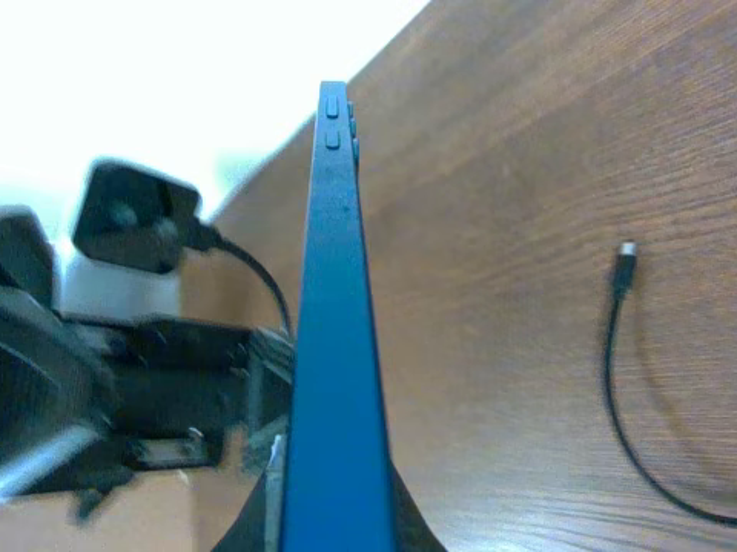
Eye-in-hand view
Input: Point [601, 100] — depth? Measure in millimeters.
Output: about 297 millimeters
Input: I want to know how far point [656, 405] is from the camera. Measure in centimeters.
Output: about 26.8 centimeters
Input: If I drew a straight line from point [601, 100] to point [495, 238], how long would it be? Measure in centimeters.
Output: about 10.7 centimeters
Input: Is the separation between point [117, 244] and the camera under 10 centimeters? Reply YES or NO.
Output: NO
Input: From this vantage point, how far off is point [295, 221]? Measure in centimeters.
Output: about 59.0 centimeters
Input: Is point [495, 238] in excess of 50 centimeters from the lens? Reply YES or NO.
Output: NO
